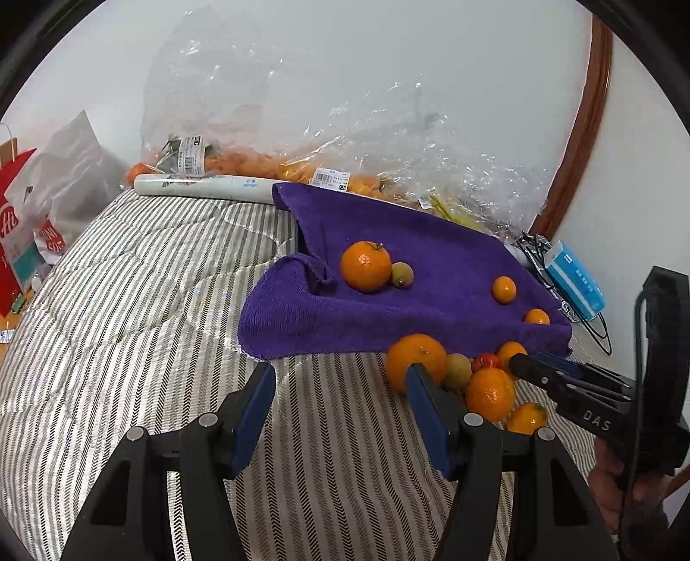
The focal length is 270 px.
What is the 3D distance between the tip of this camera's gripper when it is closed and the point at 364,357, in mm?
56

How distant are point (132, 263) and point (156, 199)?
0.471ft

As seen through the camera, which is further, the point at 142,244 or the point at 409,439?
the point at 142,244

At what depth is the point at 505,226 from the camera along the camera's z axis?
0.361 meters

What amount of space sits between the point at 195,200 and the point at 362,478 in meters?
0.348

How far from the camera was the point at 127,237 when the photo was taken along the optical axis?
205 millimetres

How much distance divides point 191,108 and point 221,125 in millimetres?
69

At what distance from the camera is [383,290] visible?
0.239 m

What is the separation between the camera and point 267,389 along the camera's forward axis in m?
0.103

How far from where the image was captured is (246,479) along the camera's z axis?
0.103 m

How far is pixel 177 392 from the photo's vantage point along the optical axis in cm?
12.5

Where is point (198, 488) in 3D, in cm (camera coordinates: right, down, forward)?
(-3.5, 4.6, 4.6)

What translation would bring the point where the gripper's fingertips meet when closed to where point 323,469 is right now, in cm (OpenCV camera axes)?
(-0.9, 5.4, -1.2)

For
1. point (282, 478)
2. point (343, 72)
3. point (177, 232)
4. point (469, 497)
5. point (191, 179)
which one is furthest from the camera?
point (343, 72)

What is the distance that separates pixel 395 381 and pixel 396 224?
0.237 metres

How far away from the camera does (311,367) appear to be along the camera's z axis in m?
0.166

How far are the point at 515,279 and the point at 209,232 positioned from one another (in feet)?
1.318

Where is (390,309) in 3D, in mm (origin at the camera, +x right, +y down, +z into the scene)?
(32, 6, 170)

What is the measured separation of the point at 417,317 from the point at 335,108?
14.23 inches

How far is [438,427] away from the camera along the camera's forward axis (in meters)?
0.075

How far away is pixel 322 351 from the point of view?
17.5 centimetres

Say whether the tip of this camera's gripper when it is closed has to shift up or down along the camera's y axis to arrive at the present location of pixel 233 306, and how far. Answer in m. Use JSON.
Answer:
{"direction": "up", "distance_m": 0.030}

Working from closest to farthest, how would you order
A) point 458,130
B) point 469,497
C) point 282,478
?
1. point 469,497
2. point 282,478
3. point 458,130

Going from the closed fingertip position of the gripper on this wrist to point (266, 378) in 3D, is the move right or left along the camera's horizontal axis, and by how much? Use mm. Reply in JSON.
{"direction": "left", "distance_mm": 31}

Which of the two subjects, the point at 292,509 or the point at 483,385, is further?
the point at 483,385

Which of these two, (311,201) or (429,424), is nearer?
(429,424)

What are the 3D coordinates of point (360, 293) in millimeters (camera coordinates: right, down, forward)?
(17, -6, 226)
